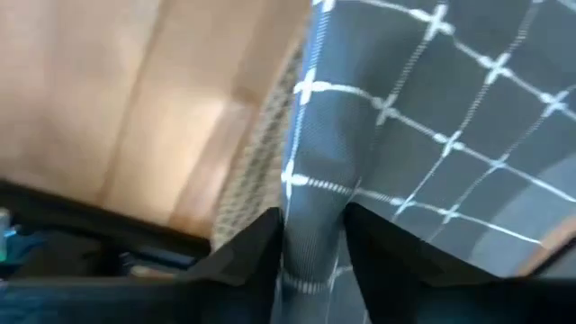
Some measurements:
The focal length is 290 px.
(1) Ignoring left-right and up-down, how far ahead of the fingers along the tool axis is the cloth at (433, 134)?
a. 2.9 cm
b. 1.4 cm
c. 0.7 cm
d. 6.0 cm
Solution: d. 6.0 cm
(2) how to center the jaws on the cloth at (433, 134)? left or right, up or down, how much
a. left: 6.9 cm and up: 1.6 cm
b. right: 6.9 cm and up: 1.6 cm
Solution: b. right: 6.9 cm and up: 1.6 cm
